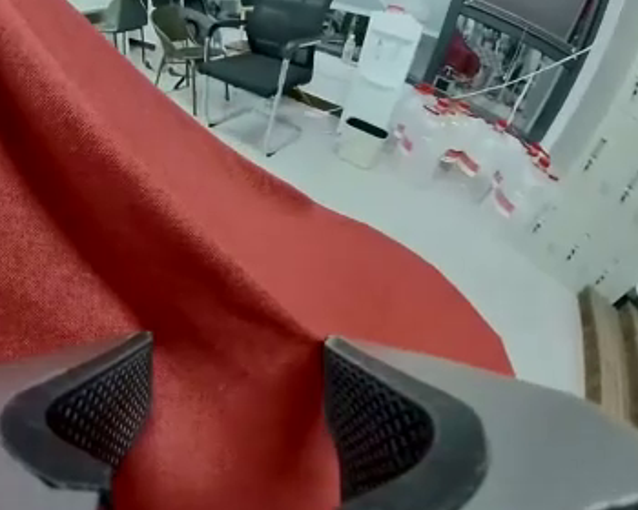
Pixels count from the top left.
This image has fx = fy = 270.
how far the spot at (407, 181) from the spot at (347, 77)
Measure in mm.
Just about 880mm.
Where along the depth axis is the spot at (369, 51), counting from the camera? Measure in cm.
About 134cm.
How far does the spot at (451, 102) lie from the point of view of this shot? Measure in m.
1.41m or so.
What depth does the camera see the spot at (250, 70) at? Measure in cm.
112cm, roughly.
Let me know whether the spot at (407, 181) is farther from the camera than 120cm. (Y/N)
Y
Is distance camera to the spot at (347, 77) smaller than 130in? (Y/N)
Y
